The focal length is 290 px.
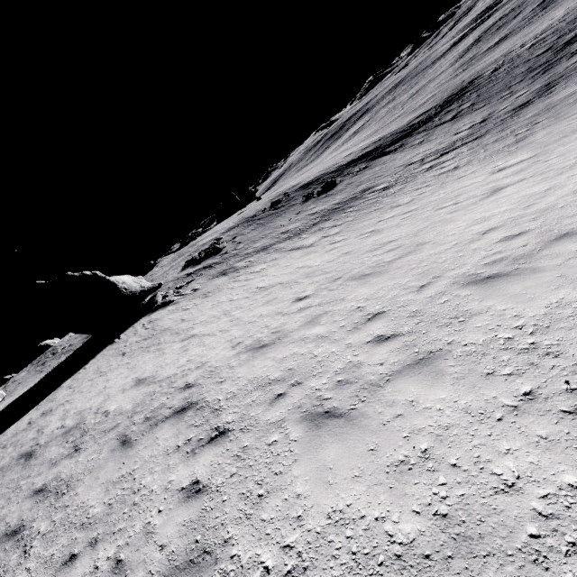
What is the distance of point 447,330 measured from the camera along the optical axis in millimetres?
4984

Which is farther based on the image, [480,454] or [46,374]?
[46,374]

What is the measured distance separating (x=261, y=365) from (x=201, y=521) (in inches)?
144

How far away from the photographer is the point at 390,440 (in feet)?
11.9

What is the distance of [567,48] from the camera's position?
76.3ft

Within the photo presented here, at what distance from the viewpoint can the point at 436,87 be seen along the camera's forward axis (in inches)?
1785

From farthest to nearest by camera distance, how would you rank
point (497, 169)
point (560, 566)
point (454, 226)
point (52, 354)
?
1. point (52, 354)
2. point (497, 169)
3. point (454, 226)
4. point (560, 566)

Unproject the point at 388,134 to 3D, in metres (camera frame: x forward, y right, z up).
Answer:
(39.69, 13.70, 21.15)

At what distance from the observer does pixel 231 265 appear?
23828 millimetres

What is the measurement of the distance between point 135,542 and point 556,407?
5.84 m

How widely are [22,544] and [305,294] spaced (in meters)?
9.24

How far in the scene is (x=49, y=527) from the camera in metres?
5.79

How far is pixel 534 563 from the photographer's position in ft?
6.97

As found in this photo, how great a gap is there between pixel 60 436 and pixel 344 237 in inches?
599

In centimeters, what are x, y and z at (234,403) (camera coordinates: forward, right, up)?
(641, -119, -255)

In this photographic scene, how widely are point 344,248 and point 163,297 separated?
15577mm

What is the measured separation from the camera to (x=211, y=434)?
581 cm

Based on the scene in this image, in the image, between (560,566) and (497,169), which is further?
(497,169)

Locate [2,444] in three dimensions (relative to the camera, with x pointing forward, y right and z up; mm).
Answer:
(12375, -12278, -6710)

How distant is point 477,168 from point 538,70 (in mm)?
17535

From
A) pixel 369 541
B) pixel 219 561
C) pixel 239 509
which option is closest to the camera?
pixel 369 541

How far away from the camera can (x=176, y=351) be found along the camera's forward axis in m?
12.2

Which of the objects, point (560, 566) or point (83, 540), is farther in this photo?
point (83, 540)
